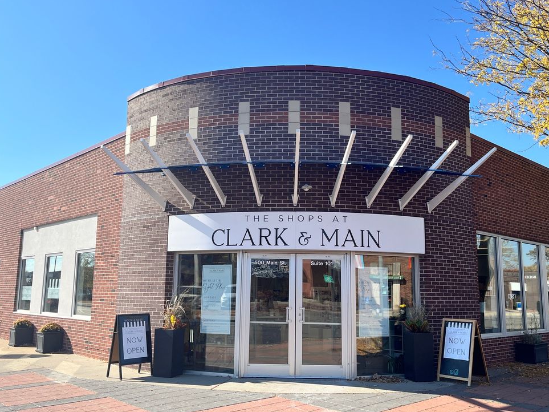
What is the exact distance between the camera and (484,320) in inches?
451

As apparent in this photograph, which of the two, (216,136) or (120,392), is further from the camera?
(216,136)

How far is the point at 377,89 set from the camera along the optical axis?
10213 millimetres

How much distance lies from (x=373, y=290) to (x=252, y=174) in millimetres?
3242

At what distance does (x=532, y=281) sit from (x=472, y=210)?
3907 mm

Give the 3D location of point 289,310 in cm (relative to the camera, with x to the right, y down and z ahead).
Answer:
(28, 195, 932)

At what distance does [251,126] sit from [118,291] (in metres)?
4.66

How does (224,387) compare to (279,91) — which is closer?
(224,387)

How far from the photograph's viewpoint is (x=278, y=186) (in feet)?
31.8

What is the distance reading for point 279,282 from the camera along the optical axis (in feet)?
31.0

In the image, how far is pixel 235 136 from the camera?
9.99 metres

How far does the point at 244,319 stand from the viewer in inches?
368

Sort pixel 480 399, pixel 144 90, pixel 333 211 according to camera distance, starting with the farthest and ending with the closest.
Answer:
pixel 144 90 → pixel 333 211 → pixel 480 399

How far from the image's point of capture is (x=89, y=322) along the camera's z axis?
12097 mm

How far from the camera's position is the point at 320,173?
9.73 m

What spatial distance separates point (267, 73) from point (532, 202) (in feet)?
28.0

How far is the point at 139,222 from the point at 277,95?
404 centimetres

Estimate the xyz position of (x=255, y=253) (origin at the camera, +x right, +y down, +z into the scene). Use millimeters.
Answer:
(-361, 905, 9612)

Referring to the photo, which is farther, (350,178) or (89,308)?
(89,308)

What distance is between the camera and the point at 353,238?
9.44 meters

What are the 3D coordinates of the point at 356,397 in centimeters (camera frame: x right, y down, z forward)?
(129, 300, 780)

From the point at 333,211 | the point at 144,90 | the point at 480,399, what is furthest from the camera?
the point at 144,90

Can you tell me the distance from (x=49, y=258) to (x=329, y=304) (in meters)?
9.27
